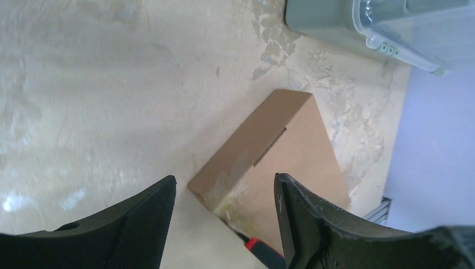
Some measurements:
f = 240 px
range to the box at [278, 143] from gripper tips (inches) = 5.4
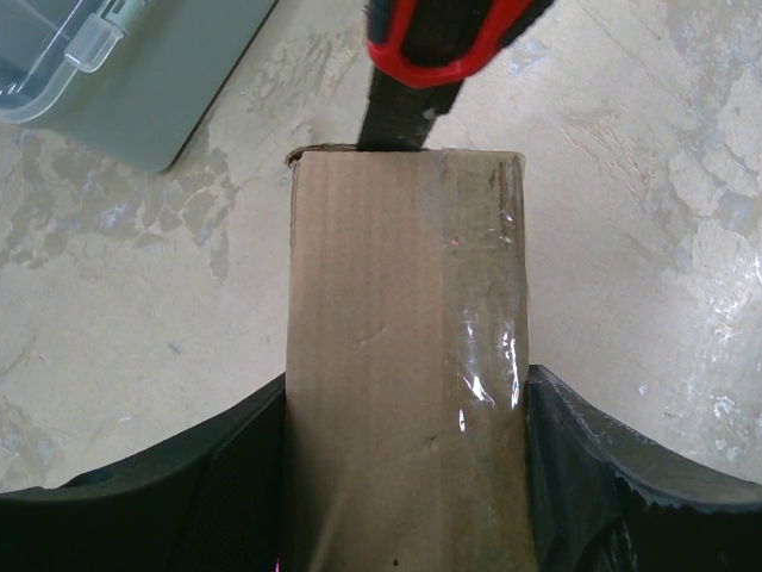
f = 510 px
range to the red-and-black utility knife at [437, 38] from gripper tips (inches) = 3.5
